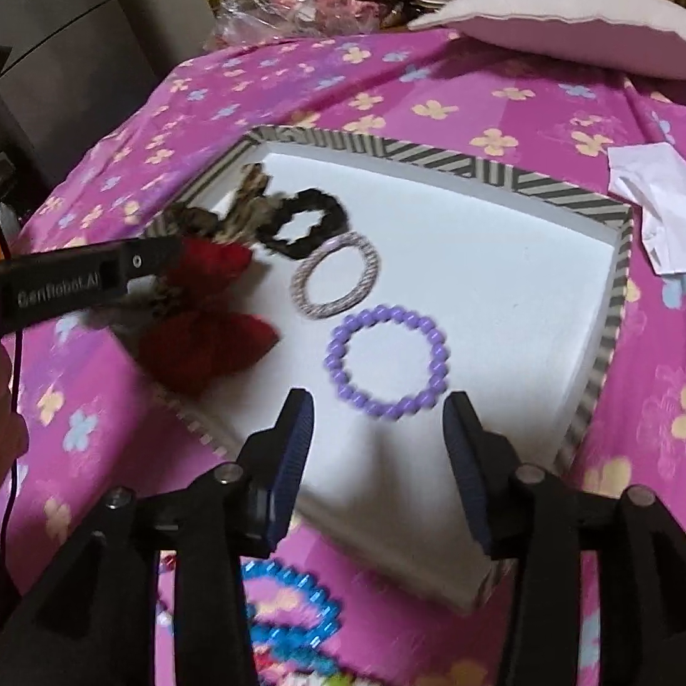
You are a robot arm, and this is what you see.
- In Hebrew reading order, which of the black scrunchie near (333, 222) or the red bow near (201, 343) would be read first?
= the black scrunchie
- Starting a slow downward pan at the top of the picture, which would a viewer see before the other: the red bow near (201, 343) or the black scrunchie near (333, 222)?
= the black scrunchie
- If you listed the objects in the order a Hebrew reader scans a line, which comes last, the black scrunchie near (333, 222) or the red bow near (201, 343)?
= the red bow
